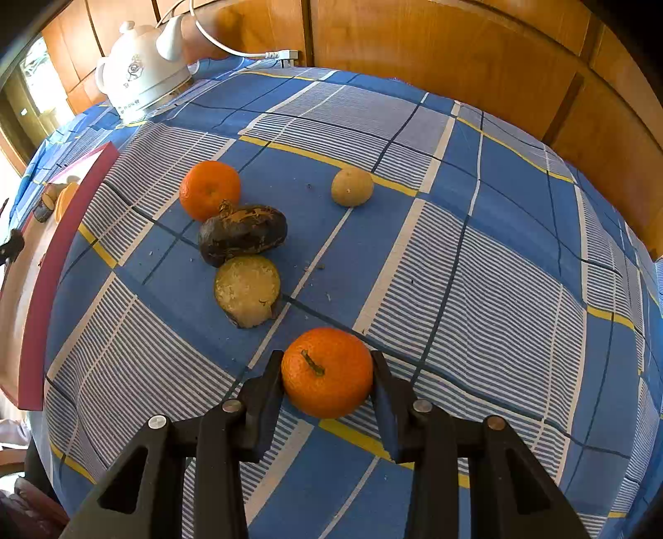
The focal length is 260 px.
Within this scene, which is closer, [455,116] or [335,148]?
[335,148]

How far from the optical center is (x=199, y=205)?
0.450 ft

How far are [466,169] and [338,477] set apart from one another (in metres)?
0.24

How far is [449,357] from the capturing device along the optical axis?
121 mm

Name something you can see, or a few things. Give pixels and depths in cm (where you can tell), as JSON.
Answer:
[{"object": "tray", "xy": [37, 290]}, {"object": "blue checked tablecloth", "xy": [477, 257], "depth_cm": 14.5}]

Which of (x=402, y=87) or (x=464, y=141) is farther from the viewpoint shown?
(x=402, y=87)

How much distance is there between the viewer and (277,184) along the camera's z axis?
17.2cm

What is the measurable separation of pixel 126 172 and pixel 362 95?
0.870ft

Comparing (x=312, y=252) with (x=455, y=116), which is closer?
(x=312, y=252)

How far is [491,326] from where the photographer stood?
127 millimetres

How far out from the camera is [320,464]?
10.1 centimetres

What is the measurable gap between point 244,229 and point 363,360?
7.6cm

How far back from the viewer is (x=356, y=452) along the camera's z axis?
103mm

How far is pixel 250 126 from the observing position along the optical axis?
205 mm

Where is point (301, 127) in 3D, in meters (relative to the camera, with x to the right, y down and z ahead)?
(-0.022, -0.148, 0.198)

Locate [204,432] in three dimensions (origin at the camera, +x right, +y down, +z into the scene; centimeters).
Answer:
(-3.7, 4.3, 6.2)

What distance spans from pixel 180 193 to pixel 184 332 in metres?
0.09

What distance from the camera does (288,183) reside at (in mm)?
172
